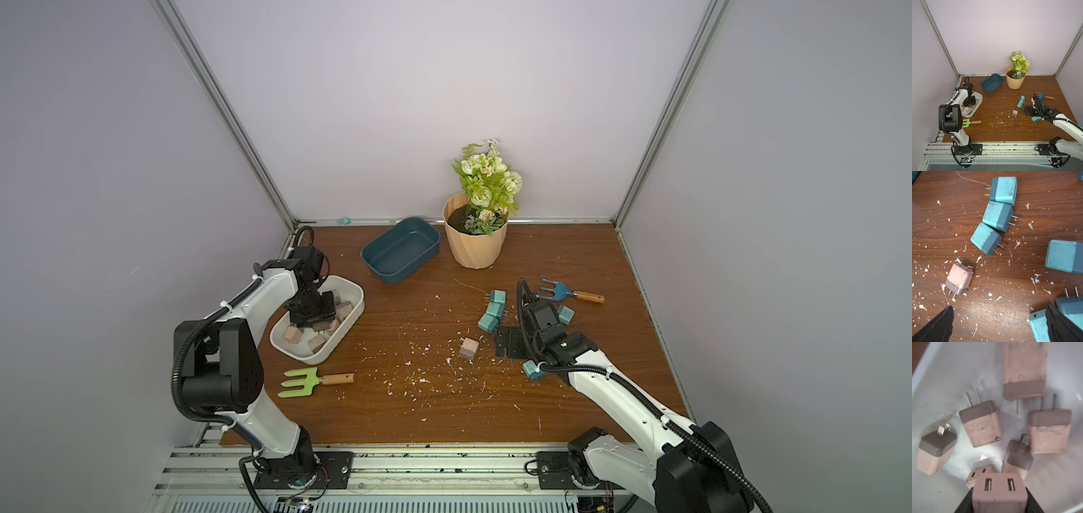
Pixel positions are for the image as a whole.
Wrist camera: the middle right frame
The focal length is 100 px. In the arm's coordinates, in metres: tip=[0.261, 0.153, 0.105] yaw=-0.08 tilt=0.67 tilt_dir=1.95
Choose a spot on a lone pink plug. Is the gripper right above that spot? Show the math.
Lone pink plug: pixel (959, 279)
Where the gripper would land: (1011, 292)
Error right in the image ~ -0.094 m
Error up in the image ~ 0.021 m
Image right, in the arm's axes = (cos(yaw), sin(yaw)) = (cos(-0.08), sin(-0.08)) = (0.997, -0.080)
Image up, in the arm's axes = (-sin(yaw), cos(yaw)) = (0.080, 0.997)
Move = error right * image right + error up * image up = -0.094 * (0.997, -0.080) + 0.021 * (0.080, 0.997) = (-0.092, 0.028) m
Goal = tip + move = (0.261, 0.153) + (-0.092, 0.028) = (0.169, 0.181) m
Distance to move = sqrt((-0.092)**2 + 0.028**2) = 0.096 m
Lined up (within 0.02 m)? 0.096 >= 0.02, so no
